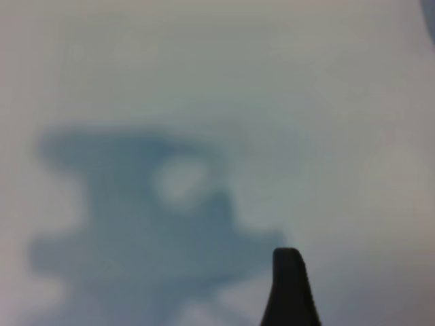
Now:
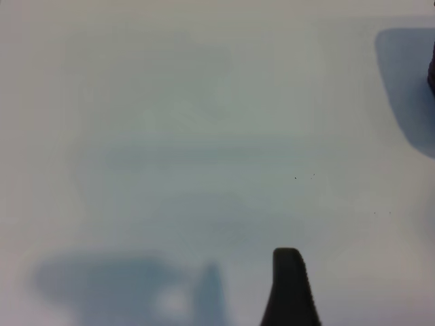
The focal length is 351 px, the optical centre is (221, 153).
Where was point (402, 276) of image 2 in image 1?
[413, 223]
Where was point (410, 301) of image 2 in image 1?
[418, 248]
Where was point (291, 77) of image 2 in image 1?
out of view
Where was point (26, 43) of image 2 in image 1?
out of view
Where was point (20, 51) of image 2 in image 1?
out of view
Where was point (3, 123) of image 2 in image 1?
out of view
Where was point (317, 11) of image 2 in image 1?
out of view
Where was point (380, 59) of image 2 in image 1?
out of view
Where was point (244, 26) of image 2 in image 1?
out of view
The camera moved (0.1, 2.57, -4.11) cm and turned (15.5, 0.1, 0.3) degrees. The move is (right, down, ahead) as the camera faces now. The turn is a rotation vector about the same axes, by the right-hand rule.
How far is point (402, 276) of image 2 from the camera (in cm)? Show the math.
Same point in image 1: (413, 223)
Lens distortion: small
Corrected for the turn = (413, 223) rotated by (-15.5, -0.1, -0.3) degrees = (432, 329)
Shift in y = 329 - 276 = 53 px
Pixels from centre = 329 - 153 = 176 px
Depth = (focal length * move down - pixels from centre * move ahead) / shift = (351 * 2.57 - 176 * (-4.11)) / 53 = (902.07 - (-723.36)) / 53 = 1625.43 / 53 = 30.7 cm
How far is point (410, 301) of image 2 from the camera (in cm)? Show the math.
Same point in image 1: (418, 248)
Lens distortion: small
Corrected for the turn = (418, 248) rotated by (-15.5, -0.1, -0.3) degrees = (442, 360)
Shift in y = 360 - 301 = 59 px
Pixels from centre = 360 - 153 = 207 px
Depth = (focal length * move down - pixels from centre * move ahead) / shift = (351 * 2.57 - 207 * (-4.11)) / 59 = (902.07 - (-850.77)) / 59 = 1752.84 / 59 = 29.7 cm
